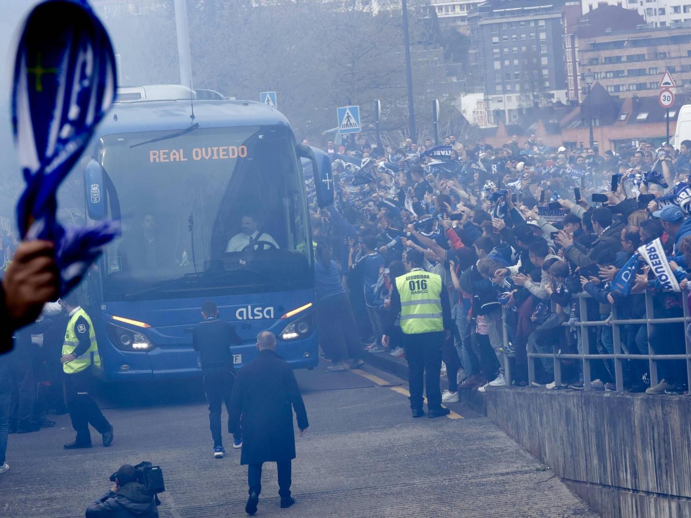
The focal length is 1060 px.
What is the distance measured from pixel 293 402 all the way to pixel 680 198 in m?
3.50

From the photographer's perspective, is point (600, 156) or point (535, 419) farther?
point (600, 156)

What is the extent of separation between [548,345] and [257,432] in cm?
309

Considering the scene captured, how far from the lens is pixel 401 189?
16645 mm

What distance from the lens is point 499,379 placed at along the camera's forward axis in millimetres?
11335

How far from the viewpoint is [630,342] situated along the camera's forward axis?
28.7 feet

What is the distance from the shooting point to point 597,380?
946cm

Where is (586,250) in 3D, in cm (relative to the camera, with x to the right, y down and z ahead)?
(215, -7, 948)

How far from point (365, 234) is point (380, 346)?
168cm

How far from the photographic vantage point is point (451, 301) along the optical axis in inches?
530

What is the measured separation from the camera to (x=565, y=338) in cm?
989

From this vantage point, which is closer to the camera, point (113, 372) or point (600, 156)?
point (113, 372)

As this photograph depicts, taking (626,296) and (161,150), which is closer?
(626,296)

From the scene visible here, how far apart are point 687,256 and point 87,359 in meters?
6.13

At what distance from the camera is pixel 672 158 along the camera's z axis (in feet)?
65.0

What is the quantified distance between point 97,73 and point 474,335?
10.3 meters

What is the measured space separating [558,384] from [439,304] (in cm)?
182

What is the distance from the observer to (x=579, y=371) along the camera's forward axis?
10076 millimetres

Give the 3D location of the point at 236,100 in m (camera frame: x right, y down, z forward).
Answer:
(-1.44, -2.10, 14.09)

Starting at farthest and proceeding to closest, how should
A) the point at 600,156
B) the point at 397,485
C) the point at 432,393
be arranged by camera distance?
1. the point at 600,156
2. the point at 432,393
3. the point at 397,485

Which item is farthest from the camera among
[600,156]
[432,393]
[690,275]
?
[600,156]

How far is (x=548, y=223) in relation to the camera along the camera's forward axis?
11234 mm

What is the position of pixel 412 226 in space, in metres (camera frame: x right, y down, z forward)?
(0.82, -0.39, 12.93)
